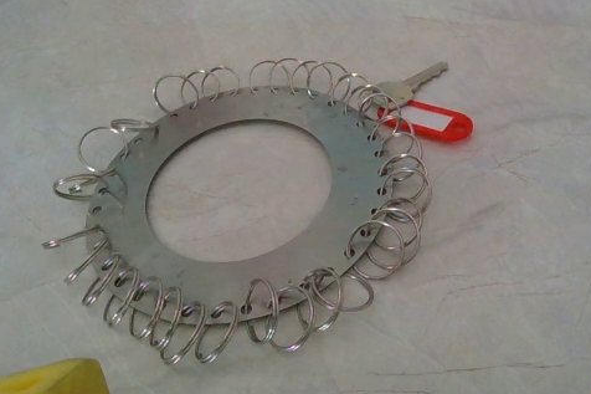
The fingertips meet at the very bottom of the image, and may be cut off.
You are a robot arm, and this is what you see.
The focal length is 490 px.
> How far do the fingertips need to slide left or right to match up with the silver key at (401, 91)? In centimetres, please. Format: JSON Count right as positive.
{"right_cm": 2.9}
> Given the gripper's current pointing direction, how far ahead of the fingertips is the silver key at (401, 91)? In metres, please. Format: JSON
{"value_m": 0.192}
